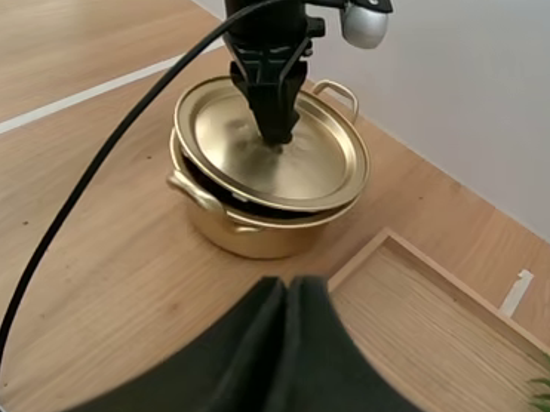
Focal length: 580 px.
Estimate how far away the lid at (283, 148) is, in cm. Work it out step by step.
True span ~ 16.3 cm
Opposite edges: (175, 128), (367, 165)
Apparent span = sqrt((367 - 175)**2 + (165 - 128)**2) = 196 px
Depth = focal length * true span / apparent span = 580 * 16.3 / 196 = 48.2 cm
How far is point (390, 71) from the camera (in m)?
0.64
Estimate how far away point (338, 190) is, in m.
0.47
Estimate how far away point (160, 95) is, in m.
0.61
